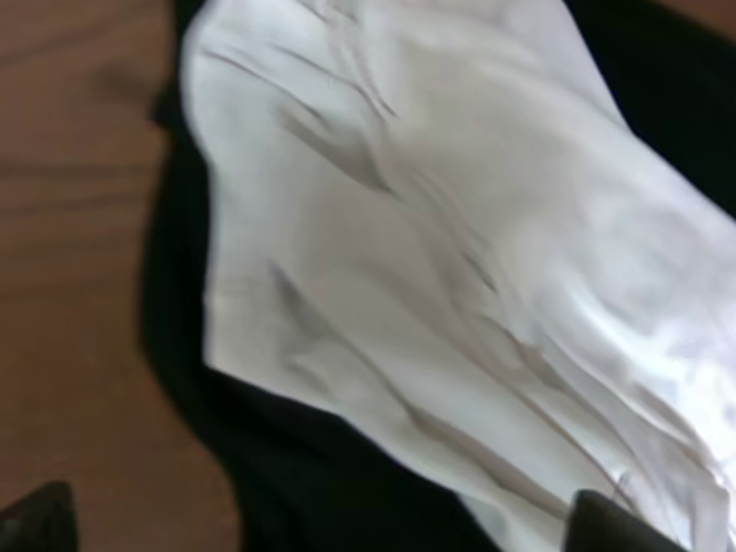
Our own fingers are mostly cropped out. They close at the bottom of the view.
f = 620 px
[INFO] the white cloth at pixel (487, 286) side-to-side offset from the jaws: 5 cm right
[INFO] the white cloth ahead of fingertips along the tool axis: 12 cm
